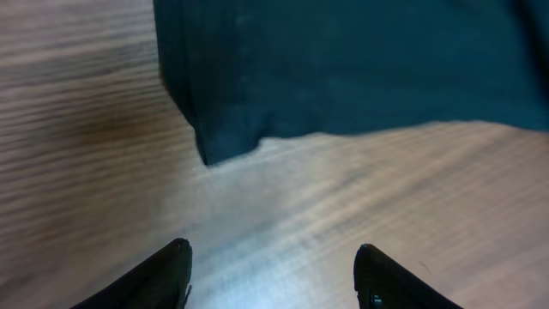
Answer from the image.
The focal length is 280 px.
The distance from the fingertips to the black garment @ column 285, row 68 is 3.9 in.
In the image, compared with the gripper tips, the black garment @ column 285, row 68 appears higher.
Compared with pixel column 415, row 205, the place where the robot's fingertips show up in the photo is lower.
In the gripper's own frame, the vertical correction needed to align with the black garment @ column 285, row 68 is 1.9 in up.
